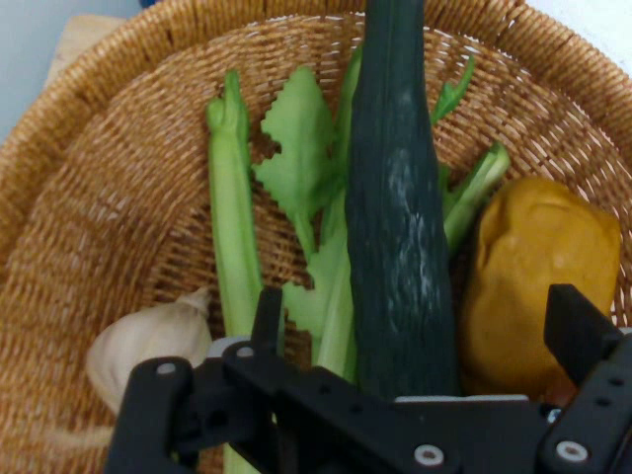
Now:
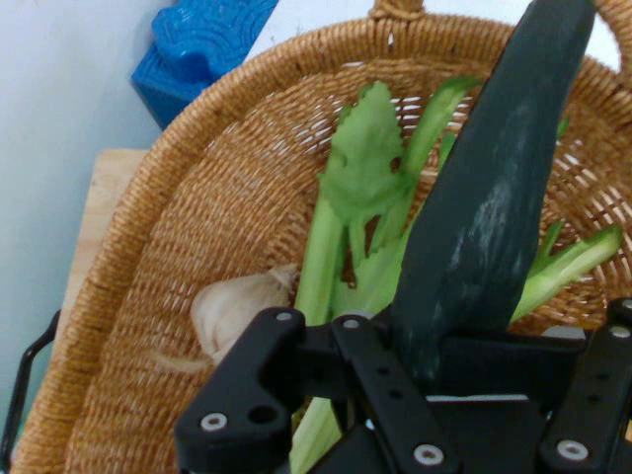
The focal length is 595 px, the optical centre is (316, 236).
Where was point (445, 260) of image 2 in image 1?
moved
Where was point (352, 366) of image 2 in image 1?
on the gripper
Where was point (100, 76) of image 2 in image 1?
out of view
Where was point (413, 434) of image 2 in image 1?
on the gripper
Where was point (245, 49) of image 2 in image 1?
out of view
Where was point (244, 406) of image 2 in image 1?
on the gripper
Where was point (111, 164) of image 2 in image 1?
[82, 35]
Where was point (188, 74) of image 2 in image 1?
out of view
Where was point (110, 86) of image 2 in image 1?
out of view
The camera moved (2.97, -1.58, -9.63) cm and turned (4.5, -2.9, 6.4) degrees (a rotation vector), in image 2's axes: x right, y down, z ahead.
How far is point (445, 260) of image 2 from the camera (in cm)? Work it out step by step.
Same point in image 1: it moved, so can't triangulate
Depth by eye ≈ 15.1 cm
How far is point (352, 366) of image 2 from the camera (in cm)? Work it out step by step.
Same point in image 1: it moves with the camera, so can't triangulate
Depth by eye ≈ 12.7 cm
